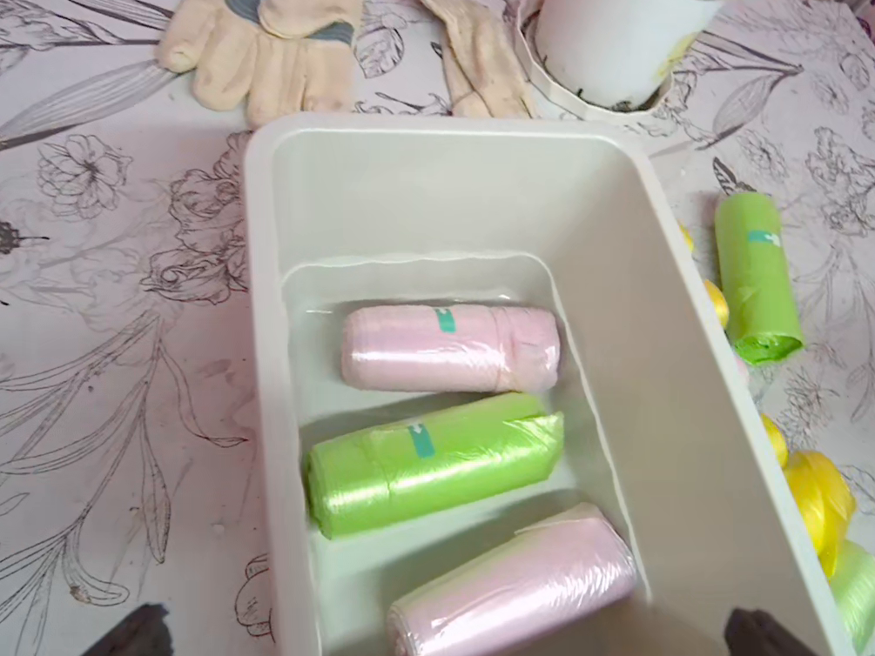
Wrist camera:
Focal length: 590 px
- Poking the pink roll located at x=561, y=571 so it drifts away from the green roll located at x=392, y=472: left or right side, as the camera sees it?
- left
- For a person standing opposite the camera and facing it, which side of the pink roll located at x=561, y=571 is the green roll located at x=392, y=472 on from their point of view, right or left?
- right
